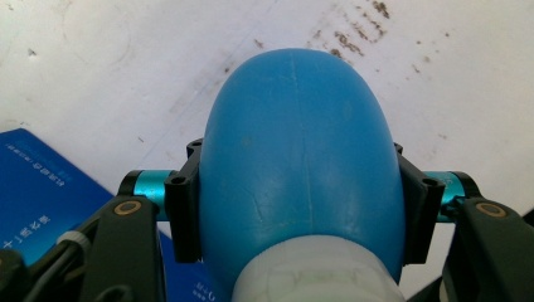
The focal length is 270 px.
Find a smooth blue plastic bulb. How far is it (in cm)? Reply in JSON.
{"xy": [301, 176], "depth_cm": 7.1}
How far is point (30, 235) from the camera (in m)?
0.17
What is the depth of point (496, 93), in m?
0.22
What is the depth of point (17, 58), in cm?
20.8
